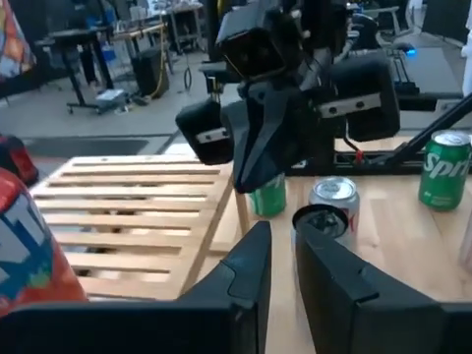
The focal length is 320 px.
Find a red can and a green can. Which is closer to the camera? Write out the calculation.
Red can: pixel (3, 266), depth ~ 15.7 cm
Green can: pixel (449, 147), depth ~ 47.3 cm
Comparison: 15.7 < 47.3
Closer: red can
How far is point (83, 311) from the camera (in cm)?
3.4
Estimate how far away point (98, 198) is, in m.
0.37
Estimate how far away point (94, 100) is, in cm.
408.6
